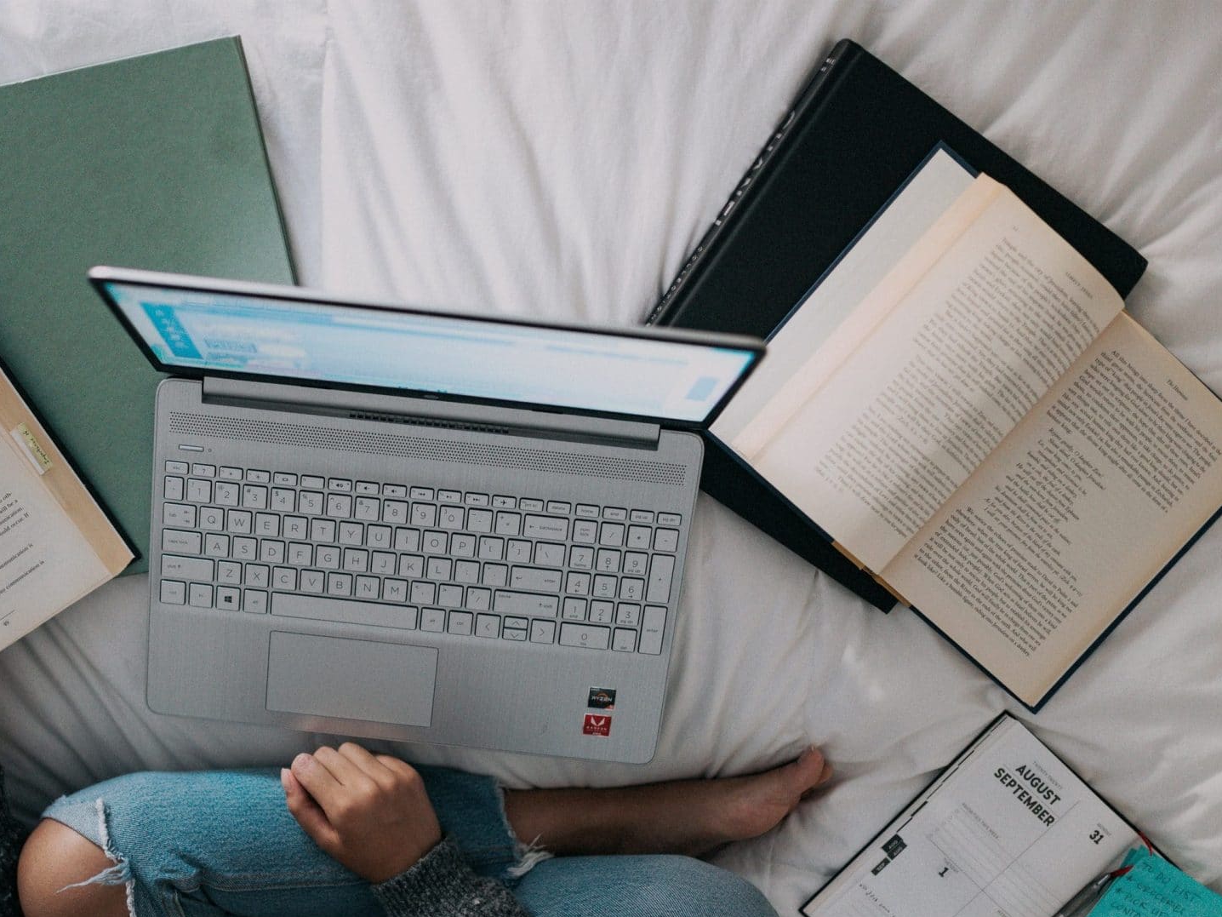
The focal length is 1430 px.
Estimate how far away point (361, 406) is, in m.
0.904
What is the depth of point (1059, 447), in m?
0.954
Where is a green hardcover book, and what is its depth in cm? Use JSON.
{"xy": [84, 215], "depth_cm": 95.0}
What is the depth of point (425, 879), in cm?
93.1
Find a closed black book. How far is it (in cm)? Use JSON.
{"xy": [819, 224], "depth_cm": 94.9}
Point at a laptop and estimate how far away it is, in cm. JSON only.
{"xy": [419, 513], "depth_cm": 91.7}
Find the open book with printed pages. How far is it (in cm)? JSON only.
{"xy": [990, 430], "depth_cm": 93.9}
